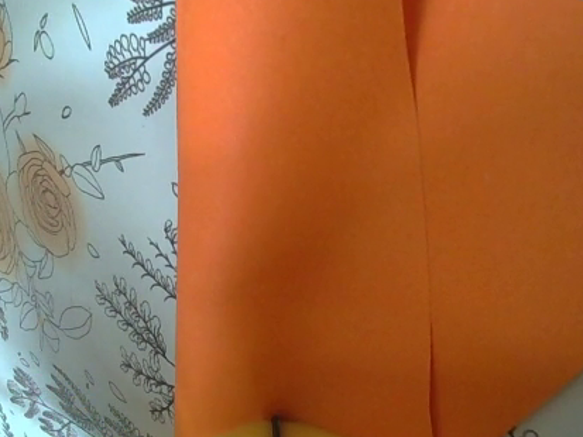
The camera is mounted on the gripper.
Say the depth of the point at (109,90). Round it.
10 centimeters.
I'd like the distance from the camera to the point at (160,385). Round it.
12 centimeters.
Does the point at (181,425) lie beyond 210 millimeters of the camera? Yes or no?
No.
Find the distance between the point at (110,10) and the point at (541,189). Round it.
7 centimeters.
